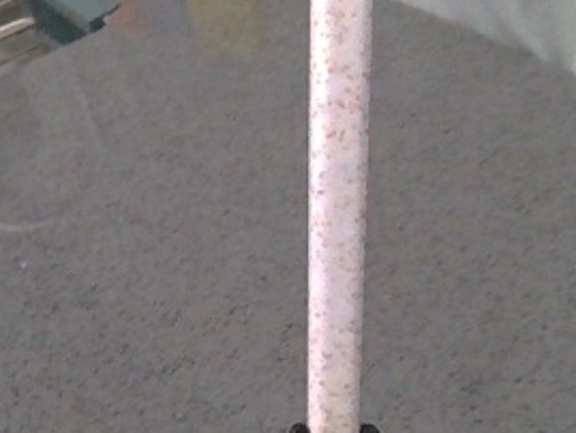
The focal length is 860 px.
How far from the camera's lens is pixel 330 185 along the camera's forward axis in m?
0.09

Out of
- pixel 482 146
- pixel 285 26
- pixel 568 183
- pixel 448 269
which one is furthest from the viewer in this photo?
pixel 285 26

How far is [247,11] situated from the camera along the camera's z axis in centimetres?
72.4

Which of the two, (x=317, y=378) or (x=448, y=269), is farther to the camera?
(x=448, y=269)

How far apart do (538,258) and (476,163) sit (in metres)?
0.09

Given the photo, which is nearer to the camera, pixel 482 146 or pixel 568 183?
pixel 568 183

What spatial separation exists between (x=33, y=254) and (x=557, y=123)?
13.21 inches

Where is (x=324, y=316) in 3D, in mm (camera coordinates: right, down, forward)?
(4, 10, 89)

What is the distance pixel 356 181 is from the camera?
0.281 feet

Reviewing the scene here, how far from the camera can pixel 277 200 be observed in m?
0.52

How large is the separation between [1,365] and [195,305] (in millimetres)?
108

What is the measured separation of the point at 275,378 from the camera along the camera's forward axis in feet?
1.34

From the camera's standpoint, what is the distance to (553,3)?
57.3cm

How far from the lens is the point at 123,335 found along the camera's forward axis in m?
0.45

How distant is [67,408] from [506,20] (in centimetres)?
40.4

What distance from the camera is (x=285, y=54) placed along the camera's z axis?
0.65m

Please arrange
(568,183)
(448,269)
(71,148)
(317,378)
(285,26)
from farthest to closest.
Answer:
(285,26)
(71,148)
(568,183)
(448,269)
(317,378)

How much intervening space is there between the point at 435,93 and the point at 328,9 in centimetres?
52.7

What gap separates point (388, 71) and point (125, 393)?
32.3cm

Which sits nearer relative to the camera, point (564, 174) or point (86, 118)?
point (564, 174)

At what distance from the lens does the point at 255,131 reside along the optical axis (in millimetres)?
579

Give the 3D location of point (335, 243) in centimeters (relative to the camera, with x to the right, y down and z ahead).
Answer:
(0.5, 0.3, 8.7)

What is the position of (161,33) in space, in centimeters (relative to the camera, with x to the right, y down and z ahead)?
(-10.6, -15.3, 71.7)
